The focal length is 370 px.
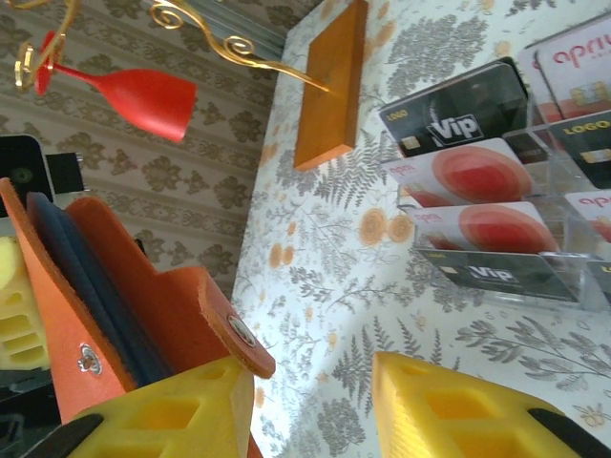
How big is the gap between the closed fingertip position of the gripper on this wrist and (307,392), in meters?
0.368

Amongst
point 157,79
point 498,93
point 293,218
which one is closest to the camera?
point 498,93

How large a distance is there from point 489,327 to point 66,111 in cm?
69.6

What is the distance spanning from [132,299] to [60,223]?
29 millimetres

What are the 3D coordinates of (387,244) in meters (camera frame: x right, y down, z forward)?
(0.078, 0.016, 0.368)

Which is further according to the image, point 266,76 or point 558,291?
point 266,76

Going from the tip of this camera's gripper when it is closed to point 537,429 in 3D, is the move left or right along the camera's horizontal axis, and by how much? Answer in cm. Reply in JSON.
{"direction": "right", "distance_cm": 3.4}

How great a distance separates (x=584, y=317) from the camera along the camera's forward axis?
21.4 centimetres

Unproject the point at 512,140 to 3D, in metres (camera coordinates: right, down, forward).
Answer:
(0.097, -0.042, 0.176)

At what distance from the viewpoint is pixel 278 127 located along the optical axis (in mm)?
665

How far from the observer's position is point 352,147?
17.71 inches

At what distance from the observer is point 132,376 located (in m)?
0.091

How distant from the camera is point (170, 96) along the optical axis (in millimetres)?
472

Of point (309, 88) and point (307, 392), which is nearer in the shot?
point (307, 392)

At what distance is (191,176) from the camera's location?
725mm

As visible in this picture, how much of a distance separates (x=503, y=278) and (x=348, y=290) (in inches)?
7.46

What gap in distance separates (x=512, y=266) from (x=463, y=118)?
0.091 meters

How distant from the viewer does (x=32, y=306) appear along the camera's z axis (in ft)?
0.420

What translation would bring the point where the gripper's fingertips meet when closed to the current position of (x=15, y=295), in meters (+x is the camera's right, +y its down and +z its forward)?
(-0.099, -0.013, 0.029)

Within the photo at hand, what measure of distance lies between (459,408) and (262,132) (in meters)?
0.776

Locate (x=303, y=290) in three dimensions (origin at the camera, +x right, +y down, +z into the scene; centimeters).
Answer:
(-0.7, 8.0, 48.2)

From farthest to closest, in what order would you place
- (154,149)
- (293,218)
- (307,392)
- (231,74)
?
(231,74) > (154,149) > (293,218) > (307,392)

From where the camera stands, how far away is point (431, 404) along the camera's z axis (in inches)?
2.76

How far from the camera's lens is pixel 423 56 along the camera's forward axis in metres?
0.379

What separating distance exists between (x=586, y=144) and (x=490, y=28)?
0.210 metres

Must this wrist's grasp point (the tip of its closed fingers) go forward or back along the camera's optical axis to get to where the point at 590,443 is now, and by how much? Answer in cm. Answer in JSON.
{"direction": "back", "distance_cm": 3.9}

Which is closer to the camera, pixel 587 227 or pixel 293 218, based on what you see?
pixel 587 227
